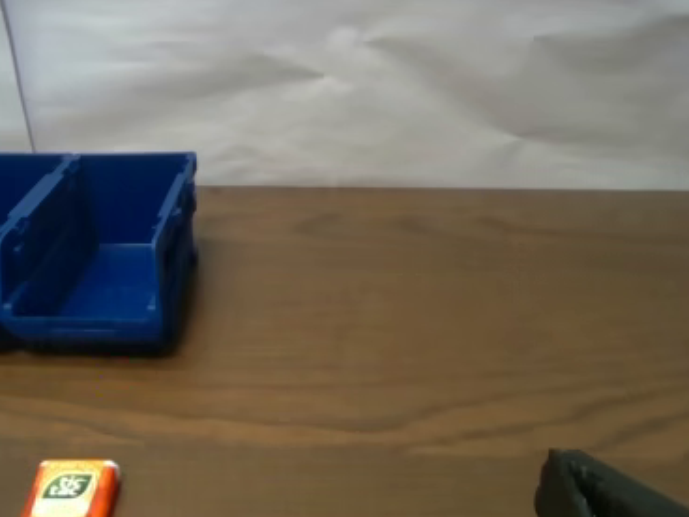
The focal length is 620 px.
What depth would a depth sensor at the camera report for point <622, 47>? (in m) Round it. Tell me briefly.

0.56 meters.

For my depth test, please say which of point <459, 339> and point <113, 85> is the farther object. Tell me briefly.

Point <113, 85> is farther.

Need the closer of point <382, 278> and point <590, 132> to the camera. Tell me briefly.

point <382, 278>

What's the z-distance of point <66, 253> from the camera? (in m) Round it. Tell me briefly.

About 0.42 meters.

